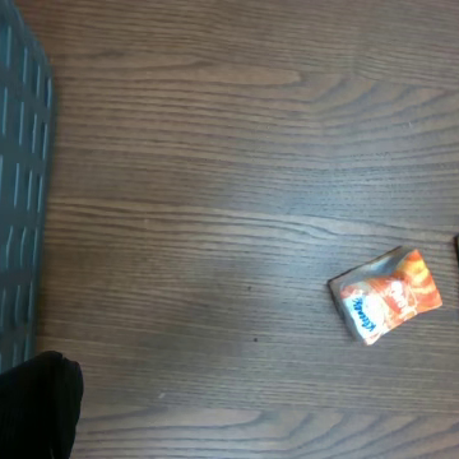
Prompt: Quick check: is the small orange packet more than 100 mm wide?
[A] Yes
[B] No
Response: [B] No

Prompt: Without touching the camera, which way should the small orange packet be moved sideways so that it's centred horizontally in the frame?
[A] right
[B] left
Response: [B] left

